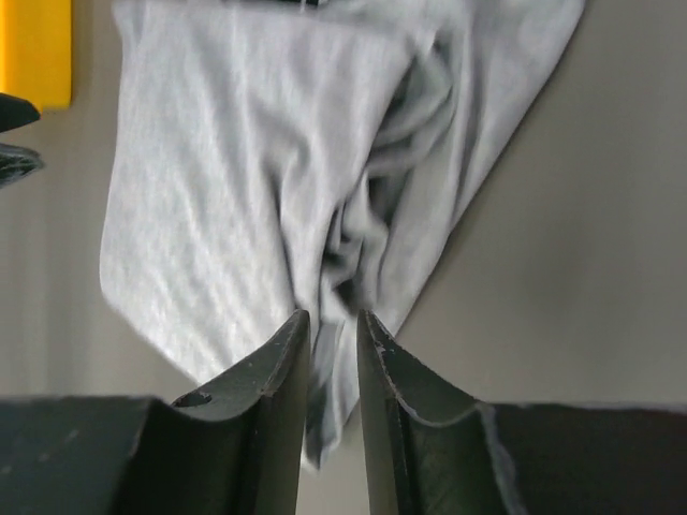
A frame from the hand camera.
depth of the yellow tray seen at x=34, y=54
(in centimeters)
38.3 centimeters

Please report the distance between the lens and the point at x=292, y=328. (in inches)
4.7 inches

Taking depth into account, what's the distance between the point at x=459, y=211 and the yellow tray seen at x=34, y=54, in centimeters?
42.3 centimeters

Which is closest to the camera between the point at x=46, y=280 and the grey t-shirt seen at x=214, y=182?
The grey t-shirt seen at x=214, y=182

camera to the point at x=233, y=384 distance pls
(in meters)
0.082 meters

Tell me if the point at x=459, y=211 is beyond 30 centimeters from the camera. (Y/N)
N

